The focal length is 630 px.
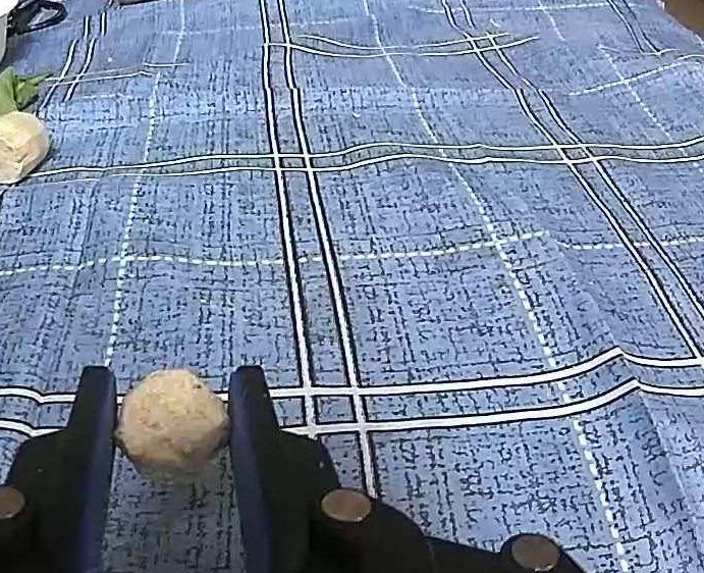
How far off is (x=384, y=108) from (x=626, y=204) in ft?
0.496

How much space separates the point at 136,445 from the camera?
4.19 inches

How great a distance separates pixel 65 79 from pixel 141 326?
26.1cm

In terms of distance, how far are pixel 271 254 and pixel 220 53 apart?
0.223m

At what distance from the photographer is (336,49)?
430mm

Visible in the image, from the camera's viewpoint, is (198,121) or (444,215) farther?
(198,121)

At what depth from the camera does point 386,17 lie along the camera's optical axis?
47.8 cm

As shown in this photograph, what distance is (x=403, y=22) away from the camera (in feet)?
1.538

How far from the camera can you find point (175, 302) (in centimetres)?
23.5

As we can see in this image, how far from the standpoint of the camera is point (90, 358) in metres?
0.210

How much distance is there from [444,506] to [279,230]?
0.469 feet

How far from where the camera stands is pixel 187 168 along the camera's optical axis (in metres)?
0.306

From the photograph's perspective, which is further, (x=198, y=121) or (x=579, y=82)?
(x=579, y=82)

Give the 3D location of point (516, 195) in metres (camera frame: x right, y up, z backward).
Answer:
(0.081, 0.041, -0.296)

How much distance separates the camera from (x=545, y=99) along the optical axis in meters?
0.375

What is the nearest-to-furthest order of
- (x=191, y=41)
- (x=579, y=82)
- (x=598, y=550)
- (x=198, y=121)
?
(x=598, y=550), (x=198, y=121), (x=579, y=82), (x=191, y=41)

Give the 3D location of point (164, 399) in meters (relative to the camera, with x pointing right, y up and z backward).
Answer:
(-0.033, -0.021, -0.109)

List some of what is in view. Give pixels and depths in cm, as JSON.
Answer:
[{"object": "pale round ball", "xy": [172, 426], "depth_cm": 10.7}]
